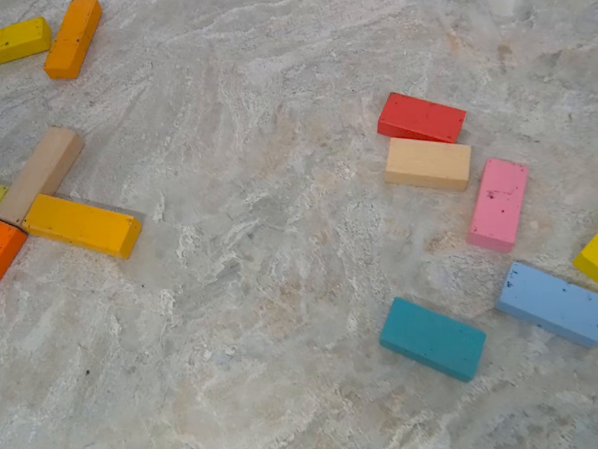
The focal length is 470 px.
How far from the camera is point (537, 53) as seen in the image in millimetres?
406

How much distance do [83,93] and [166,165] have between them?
0.403 feet

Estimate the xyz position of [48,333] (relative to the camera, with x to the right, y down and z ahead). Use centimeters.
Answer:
(-18.4, 7.6, 33.8)

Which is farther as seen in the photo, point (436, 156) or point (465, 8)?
point (465, 8)

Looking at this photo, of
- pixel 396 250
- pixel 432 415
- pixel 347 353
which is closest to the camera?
pixel 432 415

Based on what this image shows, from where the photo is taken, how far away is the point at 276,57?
17.26 inches

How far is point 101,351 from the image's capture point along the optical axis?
0.326 m

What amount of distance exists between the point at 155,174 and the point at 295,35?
0.178 metres

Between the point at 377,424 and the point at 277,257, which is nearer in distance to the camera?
the point at 377,424

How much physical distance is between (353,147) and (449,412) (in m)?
0.200

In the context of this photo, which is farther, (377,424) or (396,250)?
(396,250)

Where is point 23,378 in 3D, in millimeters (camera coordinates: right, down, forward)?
(-195, 103, 324)

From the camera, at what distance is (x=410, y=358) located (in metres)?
0.300

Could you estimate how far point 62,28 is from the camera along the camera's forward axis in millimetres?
470

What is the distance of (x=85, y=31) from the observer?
1.539ft

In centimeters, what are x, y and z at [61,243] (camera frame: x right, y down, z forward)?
(-18.9, 1.6, 37.3)

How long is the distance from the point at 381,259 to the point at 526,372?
0.115 metres

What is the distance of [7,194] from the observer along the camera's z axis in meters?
0.384

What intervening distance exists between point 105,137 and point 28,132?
77 mm

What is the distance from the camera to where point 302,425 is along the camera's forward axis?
0.288 meters

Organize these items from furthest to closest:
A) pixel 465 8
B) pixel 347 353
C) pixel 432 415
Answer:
1. pixel 465 8
2. pixel 347 353
3. pixel 432 415

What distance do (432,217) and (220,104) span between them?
0.205 metres

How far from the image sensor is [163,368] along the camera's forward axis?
0.316 metres
